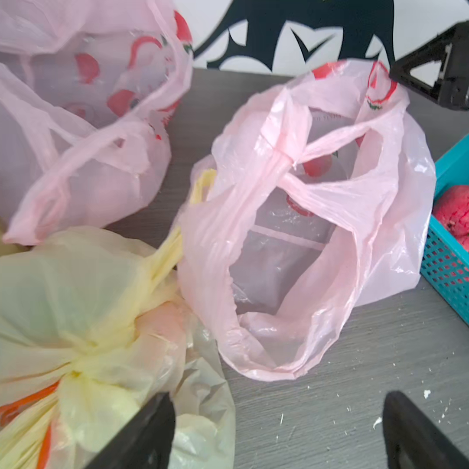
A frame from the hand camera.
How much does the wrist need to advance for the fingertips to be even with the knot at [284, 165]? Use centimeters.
16.0 centimeters.

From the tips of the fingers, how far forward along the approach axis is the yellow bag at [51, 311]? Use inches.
3.6 inches.

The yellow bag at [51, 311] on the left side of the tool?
Yes.

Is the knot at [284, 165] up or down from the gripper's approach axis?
Up.

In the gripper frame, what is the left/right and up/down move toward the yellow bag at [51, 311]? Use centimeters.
14.4 centimeters to the left, then 3.3 centimeters down.

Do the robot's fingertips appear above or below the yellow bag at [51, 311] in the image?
Below.

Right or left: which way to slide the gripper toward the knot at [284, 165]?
Right.

